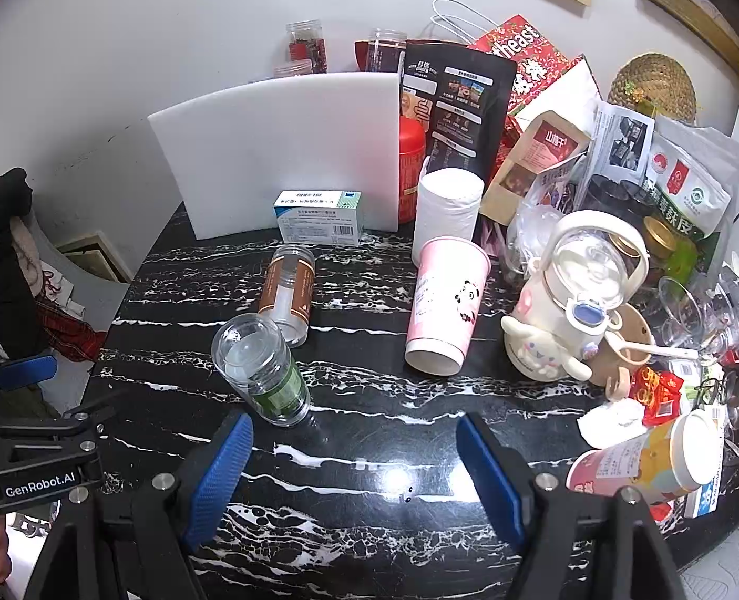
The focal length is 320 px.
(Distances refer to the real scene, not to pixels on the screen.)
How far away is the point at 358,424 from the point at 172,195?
0.75 metres

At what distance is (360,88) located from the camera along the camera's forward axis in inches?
12.55

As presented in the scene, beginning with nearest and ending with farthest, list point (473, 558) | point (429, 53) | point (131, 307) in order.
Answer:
point (473, 558)
point (429, 53)
point (131, 307)

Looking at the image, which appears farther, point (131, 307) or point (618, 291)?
point (131, 307)

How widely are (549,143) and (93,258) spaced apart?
128.1 cm

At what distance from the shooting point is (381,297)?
42.4cm

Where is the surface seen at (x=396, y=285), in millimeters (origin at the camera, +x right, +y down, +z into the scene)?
(36, -20, 435)

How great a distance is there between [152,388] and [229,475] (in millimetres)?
356

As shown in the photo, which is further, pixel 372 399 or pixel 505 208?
pixel 505 208

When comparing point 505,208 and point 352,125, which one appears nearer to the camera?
point 352,125

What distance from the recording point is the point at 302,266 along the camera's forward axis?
0.39m

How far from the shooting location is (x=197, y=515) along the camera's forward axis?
6.2 centimetres

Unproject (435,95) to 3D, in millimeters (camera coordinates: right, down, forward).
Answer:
(99, -300, 398)

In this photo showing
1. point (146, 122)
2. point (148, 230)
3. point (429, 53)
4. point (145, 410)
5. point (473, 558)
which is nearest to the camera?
point (473, 558)

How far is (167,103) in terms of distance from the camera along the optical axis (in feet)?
1.67

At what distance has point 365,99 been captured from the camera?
0.33m

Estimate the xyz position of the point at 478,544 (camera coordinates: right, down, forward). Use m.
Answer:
(0.109, 0.231, 0.232)

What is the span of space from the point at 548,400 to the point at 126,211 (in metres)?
1.07

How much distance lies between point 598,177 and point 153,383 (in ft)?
2.32

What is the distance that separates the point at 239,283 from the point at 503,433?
1.320 ft

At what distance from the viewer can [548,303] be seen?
0.26 meters

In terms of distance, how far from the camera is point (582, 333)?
0.24m

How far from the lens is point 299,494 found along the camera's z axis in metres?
0.27
